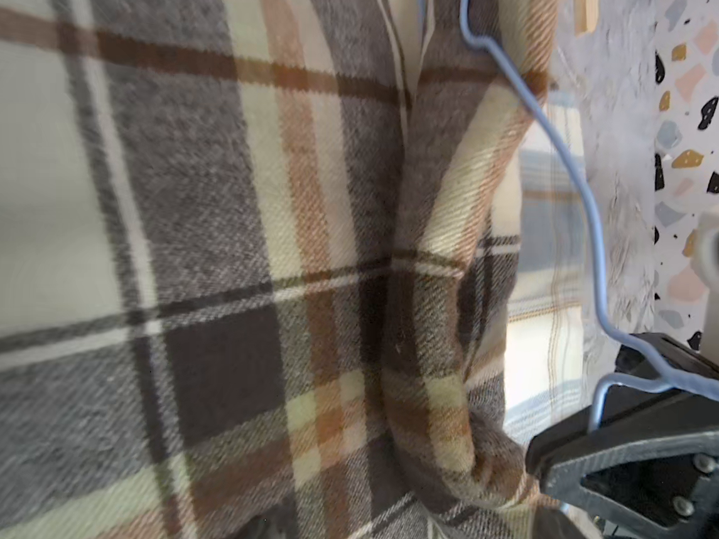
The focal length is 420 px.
fingertip plane to the brown plaid scarf:
7.4 cm
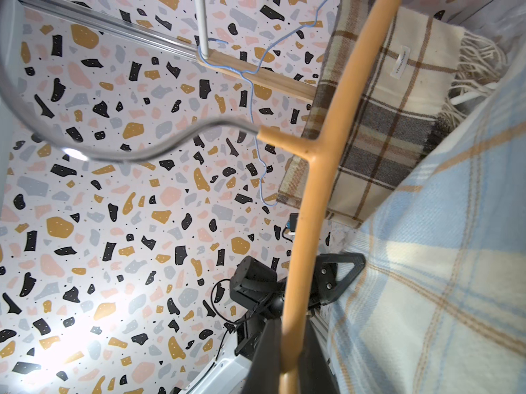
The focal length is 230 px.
fingertip plane to the brown plaid scarf:
38.8 cm
